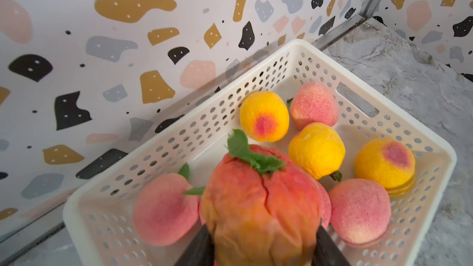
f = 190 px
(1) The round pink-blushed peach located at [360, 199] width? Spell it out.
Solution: six centimetres
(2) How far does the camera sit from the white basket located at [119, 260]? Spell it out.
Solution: seventeen centimetres
